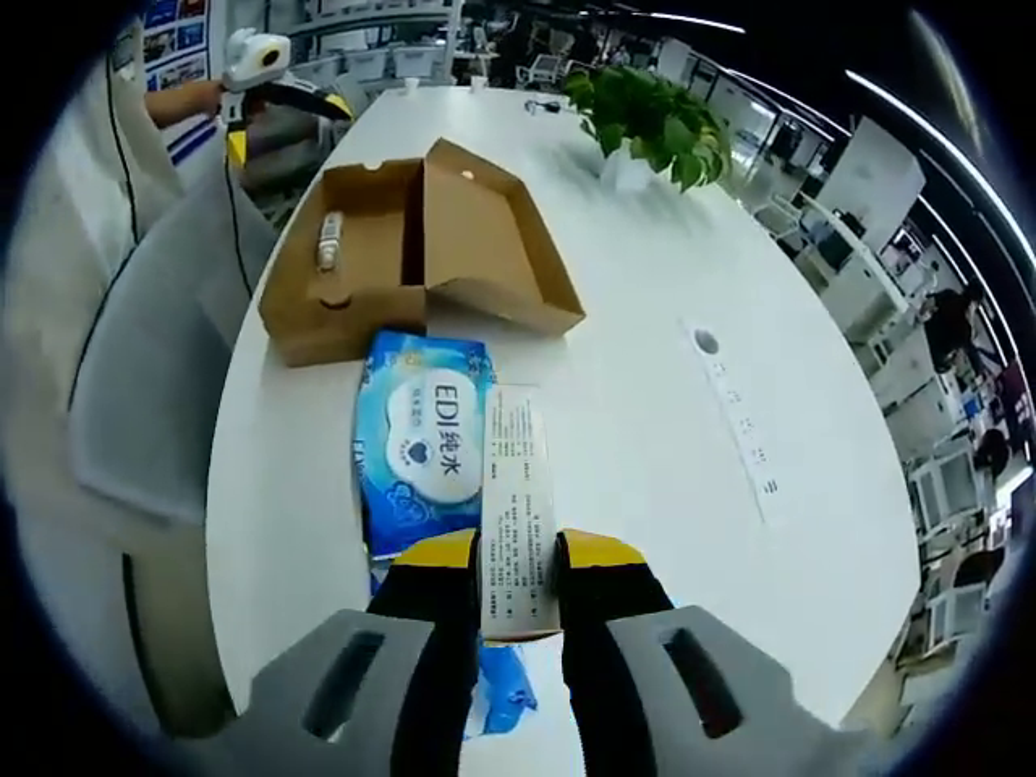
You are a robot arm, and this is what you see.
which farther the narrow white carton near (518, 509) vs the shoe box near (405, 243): The shoe box
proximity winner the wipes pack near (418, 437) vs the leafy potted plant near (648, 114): The wipes pack
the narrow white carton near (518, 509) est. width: 2.7 cm
